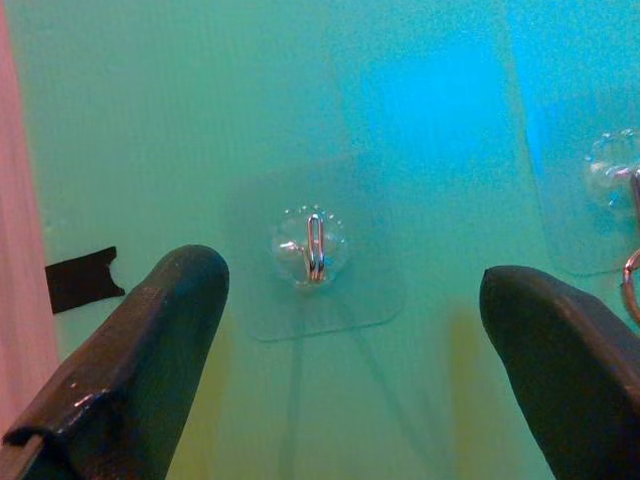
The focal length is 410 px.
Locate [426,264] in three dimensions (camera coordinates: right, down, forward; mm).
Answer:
(34, 8, 133)

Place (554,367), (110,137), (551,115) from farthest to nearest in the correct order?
(110,137) > (551,115) > (554,367)

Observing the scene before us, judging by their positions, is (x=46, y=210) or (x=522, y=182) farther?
(x=46, y=210)

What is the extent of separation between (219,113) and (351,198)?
56 mm

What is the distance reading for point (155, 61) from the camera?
147mm

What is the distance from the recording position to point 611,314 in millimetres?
70

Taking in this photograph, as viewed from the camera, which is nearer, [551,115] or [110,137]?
[551,115]

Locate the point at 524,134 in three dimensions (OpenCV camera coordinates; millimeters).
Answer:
(65, -34, 130)

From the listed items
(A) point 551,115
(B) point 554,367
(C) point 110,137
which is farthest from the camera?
(C) point 110,137

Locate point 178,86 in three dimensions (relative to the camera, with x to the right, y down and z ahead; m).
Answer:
(-0.050, -0.055, 0.146)

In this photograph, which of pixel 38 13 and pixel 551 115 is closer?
pixel 551 115

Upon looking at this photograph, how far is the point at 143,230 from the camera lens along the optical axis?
14.7 centimetres

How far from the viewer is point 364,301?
5.33 inches

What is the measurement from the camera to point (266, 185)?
5.54 inches

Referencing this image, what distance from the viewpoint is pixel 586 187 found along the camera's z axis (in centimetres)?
12.6

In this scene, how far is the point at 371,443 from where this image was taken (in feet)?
0.44

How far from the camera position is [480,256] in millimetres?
131

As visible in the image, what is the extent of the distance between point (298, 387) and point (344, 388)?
1.6 centimetres

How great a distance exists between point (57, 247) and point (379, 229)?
11.9 cm

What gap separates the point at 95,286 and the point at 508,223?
5.72 inches

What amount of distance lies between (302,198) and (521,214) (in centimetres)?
7.1

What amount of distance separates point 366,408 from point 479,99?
10.8 centimetres

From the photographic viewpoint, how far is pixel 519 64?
0.428 ft
